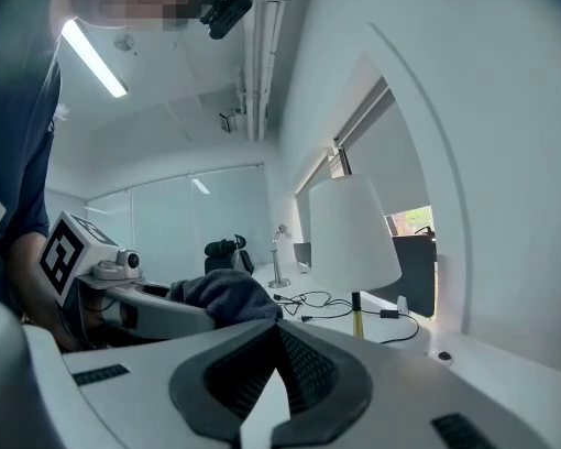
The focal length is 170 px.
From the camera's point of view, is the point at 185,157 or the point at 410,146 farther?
the point at 185,157

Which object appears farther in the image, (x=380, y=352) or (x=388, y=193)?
(x=388, y=193)

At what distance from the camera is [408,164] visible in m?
0.652

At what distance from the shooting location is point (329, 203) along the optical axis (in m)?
0.249

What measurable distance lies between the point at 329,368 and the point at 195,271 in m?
2.634

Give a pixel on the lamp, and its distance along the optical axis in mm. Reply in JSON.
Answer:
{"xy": [349, 232], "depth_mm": 228}

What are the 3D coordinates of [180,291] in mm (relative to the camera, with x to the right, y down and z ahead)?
(-97, 63, 140)

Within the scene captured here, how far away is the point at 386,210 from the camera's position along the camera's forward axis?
844mm

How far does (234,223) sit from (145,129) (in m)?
2.553

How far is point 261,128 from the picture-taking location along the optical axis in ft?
7.794

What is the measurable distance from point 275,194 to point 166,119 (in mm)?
2474

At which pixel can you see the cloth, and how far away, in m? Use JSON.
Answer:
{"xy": [226, 294], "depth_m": 0.123}

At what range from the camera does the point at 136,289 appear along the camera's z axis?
119mm

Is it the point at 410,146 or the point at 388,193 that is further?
the point at 388,193

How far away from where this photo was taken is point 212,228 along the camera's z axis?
239.0 cm

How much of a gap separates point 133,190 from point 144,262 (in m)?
1.237

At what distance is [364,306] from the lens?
0.554m

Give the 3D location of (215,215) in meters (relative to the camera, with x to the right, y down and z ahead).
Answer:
(-0.984, -0.150, 2.423)

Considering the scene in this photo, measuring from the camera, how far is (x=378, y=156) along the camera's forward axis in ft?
2.757
